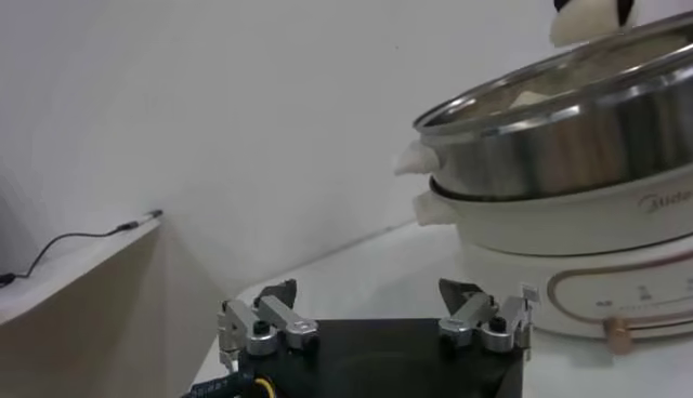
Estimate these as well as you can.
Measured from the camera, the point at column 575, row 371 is 11.5 inches away.
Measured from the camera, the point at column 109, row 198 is 27.9 inches away.
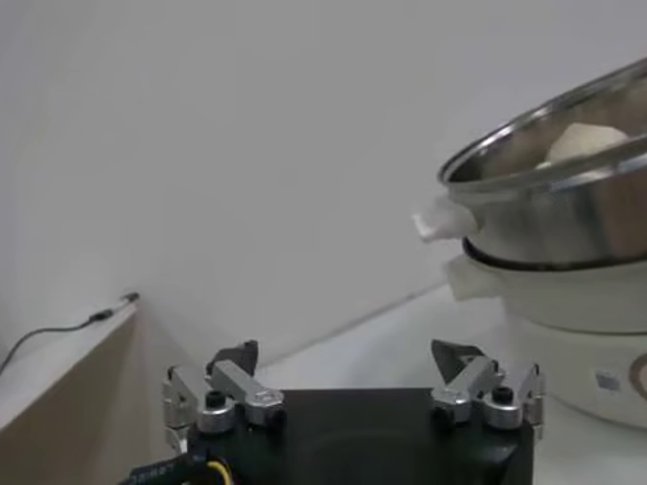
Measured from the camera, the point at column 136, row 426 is 31.2 inches away.
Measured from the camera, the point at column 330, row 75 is 25.8 inches away.
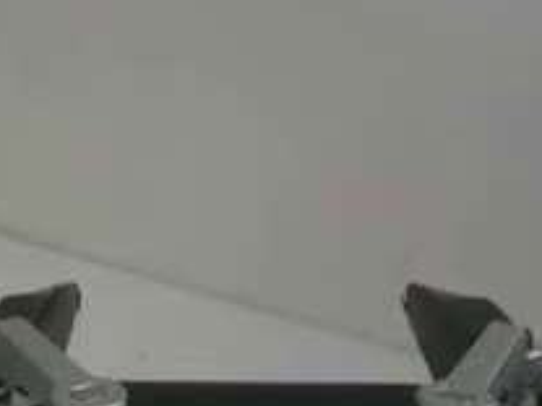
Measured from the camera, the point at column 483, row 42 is 19.9 inches away.
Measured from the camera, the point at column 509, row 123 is 20.3 inches away.
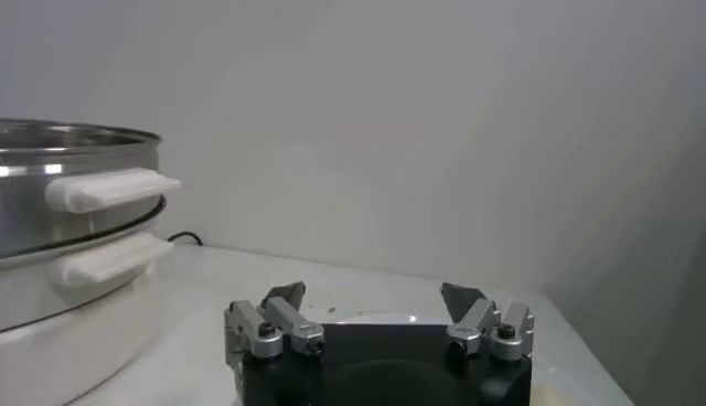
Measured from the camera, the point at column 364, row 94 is 22.6 inches away.
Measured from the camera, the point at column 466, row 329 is 6.2 inches away.
